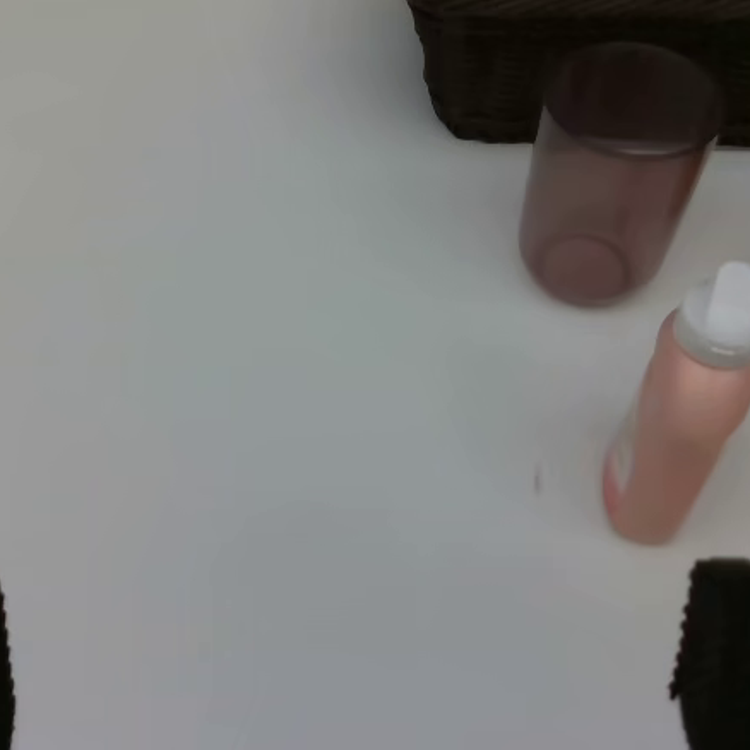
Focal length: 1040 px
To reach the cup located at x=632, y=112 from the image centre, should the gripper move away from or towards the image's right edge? towards
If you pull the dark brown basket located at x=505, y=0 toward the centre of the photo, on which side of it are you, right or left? left
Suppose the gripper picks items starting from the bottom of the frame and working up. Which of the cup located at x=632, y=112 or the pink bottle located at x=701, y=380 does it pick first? the pink bottle
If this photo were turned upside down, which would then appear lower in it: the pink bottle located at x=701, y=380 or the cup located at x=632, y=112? the cup
